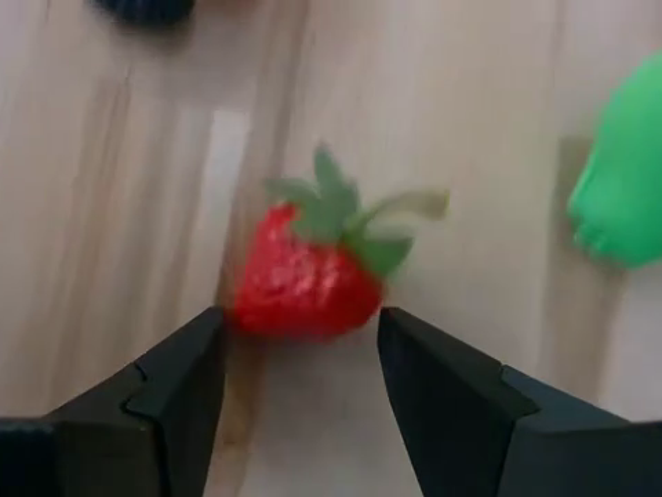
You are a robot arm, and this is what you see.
The fingertips will meet the strawberry seen at (308, 274) after a gripper-frame move of 0.2cm to the left, 1.8cm up and 0.7cm back.
